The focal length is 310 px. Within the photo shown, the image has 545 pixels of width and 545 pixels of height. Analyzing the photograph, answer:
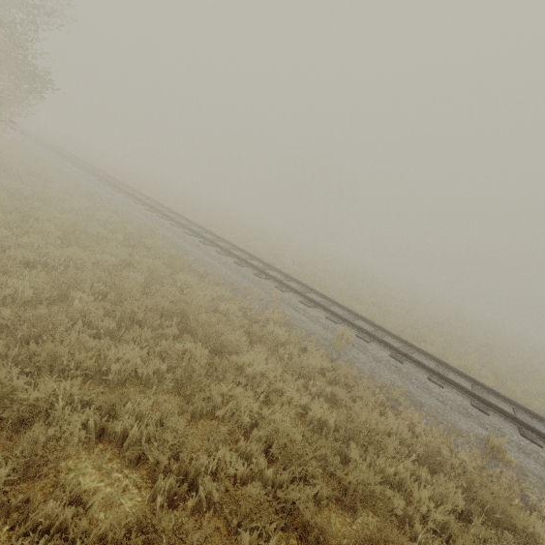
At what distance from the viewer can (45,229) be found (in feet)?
25.2

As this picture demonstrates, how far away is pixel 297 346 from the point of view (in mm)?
7380

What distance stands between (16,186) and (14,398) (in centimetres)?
995

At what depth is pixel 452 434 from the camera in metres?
6.20

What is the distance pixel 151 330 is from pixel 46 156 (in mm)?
20557

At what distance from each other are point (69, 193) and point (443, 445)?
52.8 feet

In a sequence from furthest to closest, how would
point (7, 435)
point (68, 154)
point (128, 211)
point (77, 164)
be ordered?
point (68, 154)
point (77, 164)
point (128, 211)
point (7, 435)

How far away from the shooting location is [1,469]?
2.35 meters

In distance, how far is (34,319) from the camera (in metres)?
4.35

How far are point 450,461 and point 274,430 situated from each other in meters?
3.30

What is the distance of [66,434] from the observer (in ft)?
9.84

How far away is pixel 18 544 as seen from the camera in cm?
226

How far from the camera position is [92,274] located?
22.3 ft

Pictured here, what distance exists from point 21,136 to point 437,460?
105 feet

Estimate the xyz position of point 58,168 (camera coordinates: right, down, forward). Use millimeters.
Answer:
(-11580, -5621, 17307)

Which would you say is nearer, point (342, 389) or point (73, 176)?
point (342, 389)

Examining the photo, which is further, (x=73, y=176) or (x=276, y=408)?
(x=73, y=176)

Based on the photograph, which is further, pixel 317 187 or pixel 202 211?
pixel 317 187

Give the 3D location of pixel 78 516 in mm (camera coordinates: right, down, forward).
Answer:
(-1549, 1960, 2539)

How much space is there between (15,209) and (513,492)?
1295 cm

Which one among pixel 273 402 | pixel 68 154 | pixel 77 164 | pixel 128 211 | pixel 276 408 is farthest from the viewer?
pixel 68 154
